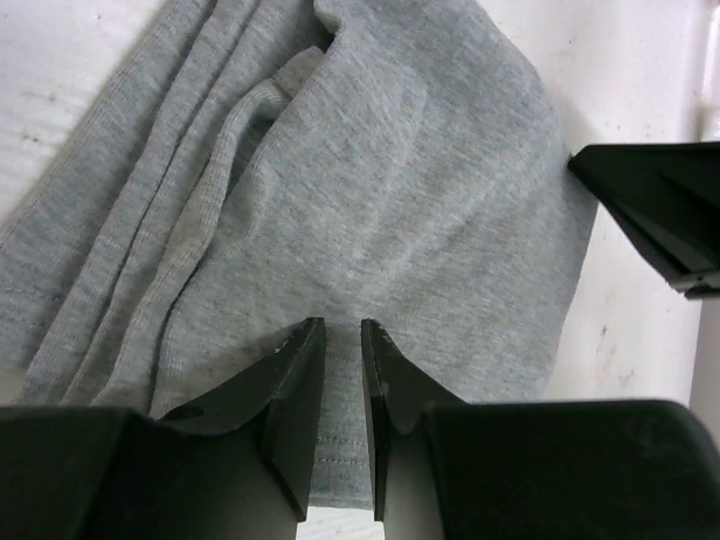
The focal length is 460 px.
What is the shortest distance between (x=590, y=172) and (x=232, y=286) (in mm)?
189

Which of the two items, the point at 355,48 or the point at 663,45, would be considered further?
the point at 663,45

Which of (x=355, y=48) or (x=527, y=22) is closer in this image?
(x=355, y=48)

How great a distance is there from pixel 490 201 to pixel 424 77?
2.43 inches

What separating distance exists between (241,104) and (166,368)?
7.6 cm

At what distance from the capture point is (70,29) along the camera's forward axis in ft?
0.344

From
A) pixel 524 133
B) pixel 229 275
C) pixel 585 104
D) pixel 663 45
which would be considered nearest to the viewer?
pixel 229 275

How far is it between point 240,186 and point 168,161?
2.0cm

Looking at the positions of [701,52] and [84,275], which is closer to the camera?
[84,275]

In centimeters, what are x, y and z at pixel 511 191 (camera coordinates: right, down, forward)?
(7.0, -3.7, 21.2)

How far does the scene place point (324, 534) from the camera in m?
0.170

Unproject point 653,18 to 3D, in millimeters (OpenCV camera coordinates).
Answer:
(252, -216, 395)

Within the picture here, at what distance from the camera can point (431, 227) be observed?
0.183 m

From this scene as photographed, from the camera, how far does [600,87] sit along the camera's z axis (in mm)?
324

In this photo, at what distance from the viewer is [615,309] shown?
15.02 inches

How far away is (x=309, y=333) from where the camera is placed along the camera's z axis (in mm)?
125

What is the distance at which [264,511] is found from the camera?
2.51 inches

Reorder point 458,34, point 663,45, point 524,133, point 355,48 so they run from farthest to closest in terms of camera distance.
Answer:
point 663,45 → point 524,133 → point 458,34 → point 355,48

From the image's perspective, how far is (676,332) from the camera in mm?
542

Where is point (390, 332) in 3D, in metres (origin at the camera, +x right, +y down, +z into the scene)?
(0.012, 0.024, 0.177)

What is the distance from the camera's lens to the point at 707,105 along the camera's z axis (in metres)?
0.531

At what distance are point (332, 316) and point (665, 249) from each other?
0.181 m

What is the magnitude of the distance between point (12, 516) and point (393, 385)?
67 millimetres
